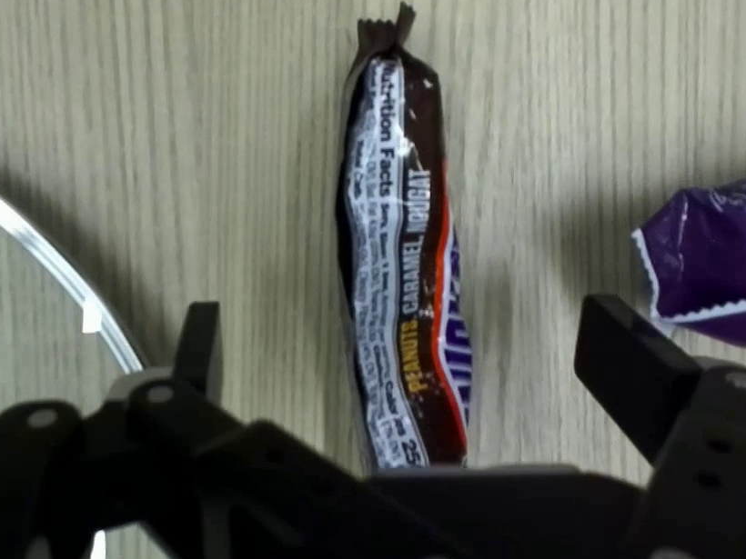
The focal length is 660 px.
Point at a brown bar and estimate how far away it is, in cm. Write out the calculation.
Location: (406, 247)
Edges: (337, 244), (455, 230)
Size in pixels = sqrt((455 - 337)^2 + (244 - 230)^2) = 119 px
True size ≈ 3.1 cm
Depth = focal length * true size / size in pixels = 660 * 3.1 / 119 = 17.2 cm
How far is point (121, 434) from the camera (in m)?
0.110
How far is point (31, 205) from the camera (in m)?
0.190
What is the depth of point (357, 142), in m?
0.161
